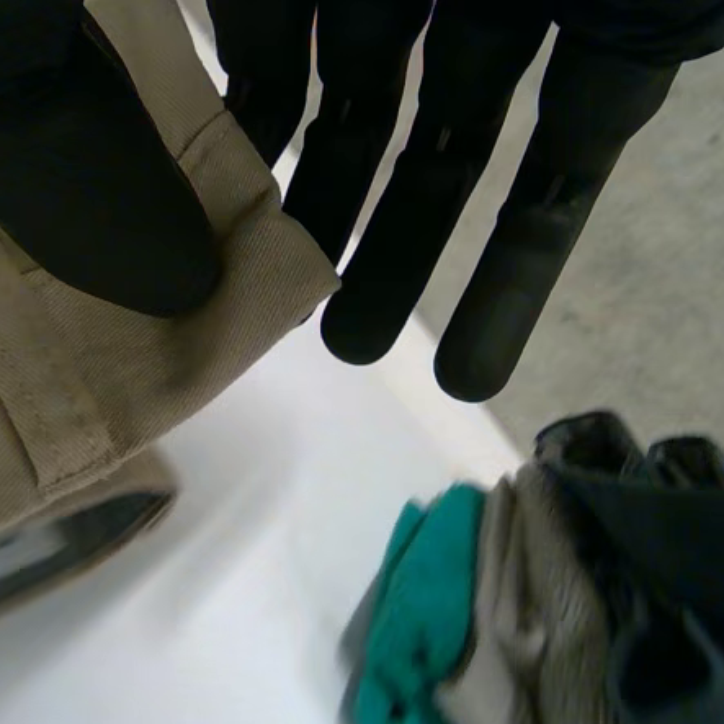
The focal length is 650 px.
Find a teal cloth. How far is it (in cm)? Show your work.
Pixel: (424, 594)
Edges: (370, 628), (468, 633)
Size in pixels = sqrt((468 - 370)^2 + (633 - 628)^2) = 98 px
Real size: about 3.5 cm
Depth = focal length * real size / size in pixels = 650 * 3.5 / 98 = 23.2 cm
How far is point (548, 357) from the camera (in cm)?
56.7
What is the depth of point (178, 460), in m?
0.245
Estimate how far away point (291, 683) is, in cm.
22.3
